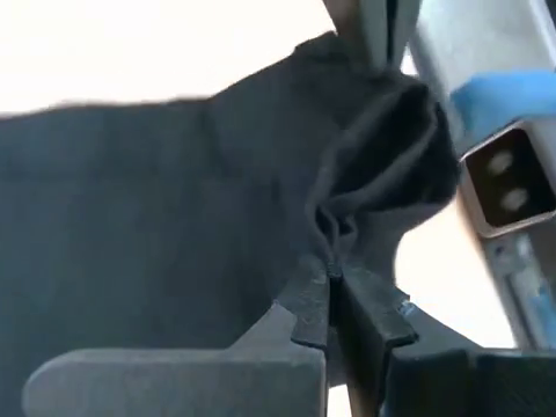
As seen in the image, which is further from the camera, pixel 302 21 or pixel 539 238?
pixel 302 21

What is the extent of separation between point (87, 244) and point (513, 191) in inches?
7.14

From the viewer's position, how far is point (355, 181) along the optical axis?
125mm

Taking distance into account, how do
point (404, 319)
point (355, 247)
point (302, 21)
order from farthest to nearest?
point (302, 21)
point (355, 247)
point (404, 319)

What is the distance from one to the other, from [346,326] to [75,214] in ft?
0.386

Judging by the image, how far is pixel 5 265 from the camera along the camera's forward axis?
0.138 meters

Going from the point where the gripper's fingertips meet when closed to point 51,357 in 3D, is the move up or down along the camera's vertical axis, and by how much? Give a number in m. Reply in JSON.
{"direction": "down", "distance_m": 0.032}

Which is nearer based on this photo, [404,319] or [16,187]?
[404,319]

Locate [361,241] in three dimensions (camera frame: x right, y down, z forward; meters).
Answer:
(0.028, 0.011, 0.124)

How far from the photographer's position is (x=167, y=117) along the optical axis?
170 millimetres

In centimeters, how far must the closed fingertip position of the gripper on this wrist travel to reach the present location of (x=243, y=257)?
5.4

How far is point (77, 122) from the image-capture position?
0.161 m

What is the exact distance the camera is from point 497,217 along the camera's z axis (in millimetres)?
174

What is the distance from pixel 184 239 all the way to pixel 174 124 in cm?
5.3

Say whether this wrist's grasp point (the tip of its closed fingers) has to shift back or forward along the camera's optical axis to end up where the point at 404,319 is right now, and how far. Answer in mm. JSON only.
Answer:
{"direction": "back", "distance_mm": 43}

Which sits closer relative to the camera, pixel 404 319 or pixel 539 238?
pixel 404 319

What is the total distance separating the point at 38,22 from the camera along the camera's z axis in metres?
0.174

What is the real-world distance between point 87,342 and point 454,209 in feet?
0.582

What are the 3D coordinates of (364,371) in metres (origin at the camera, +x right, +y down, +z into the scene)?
(0.017, 0.031, 0.071)

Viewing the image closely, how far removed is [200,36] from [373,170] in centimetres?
12.3

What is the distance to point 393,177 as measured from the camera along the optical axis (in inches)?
4.83

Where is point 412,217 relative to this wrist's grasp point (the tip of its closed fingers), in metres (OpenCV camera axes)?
(0.032, -0.017, 0.018)

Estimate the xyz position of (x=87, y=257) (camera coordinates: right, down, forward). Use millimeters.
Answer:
(-72, 19, 144)

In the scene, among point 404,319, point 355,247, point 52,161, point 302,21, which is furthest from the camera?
point 302,21

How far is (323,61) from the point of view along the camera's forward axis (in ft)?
0.452

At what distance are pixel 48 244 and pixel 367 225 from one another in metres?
0.118

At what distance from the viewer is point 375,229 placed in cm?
12.4
